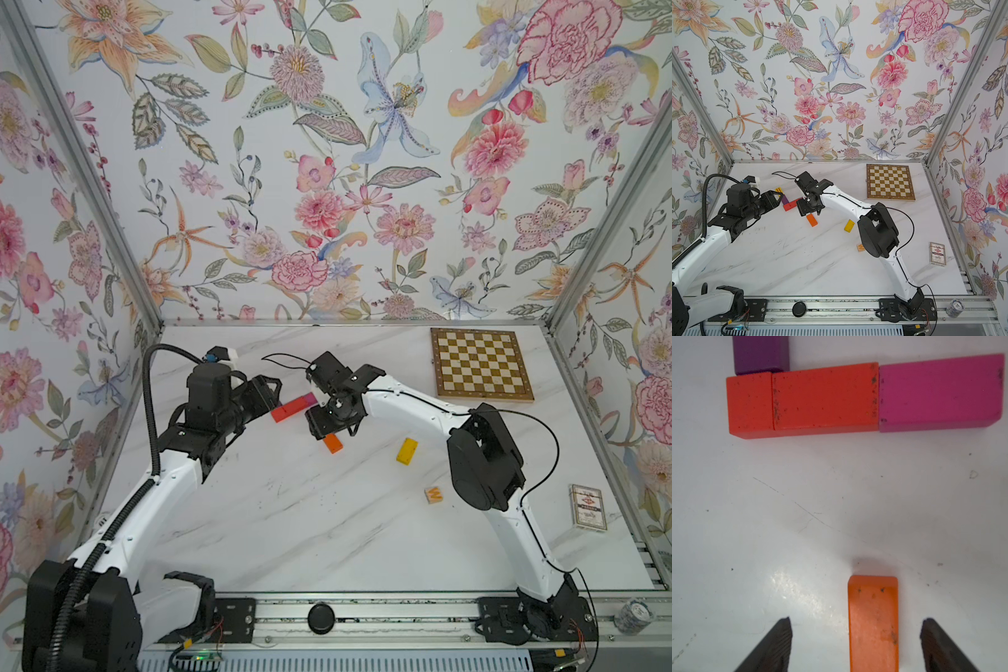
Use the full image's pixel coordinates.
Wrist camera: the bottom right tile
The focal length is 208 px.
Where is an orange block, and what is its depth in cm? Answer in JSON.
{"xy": [873, 633], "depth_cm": 11.8}
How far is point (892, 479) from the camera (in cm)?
12.5
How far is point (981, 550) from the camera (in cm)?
12.1
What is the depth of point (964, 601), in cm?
12.5
